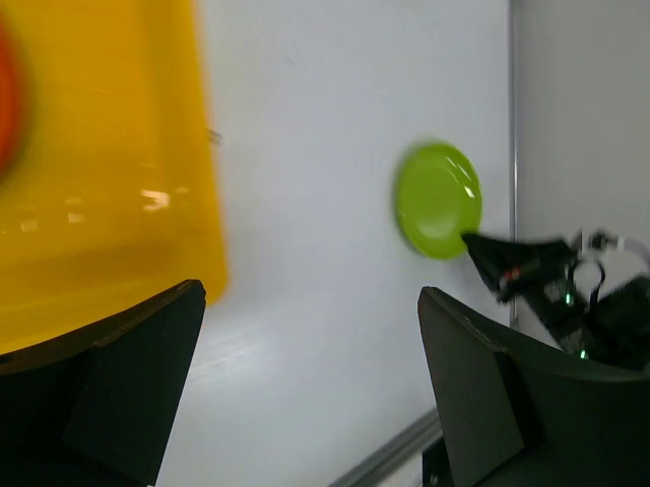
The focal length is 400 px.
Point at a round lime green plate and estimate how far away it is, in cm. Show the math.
Location: (439, 188)
Edge pixels: (439, 142), (439, 258)
Apparent size = 258 - 142 = 116 px
Physical size ≈ 15.0 cm
Depth = focal length · physical size / apparent size = 400 · 15.0 / 116 = 51.7 cm
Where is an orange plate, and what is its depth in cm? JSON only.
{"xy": [109, 220], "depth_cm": 27.6}
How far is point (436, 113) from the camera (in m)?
0.53
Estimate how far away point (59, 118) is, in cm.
25.2
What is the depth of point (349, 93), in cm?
42.3
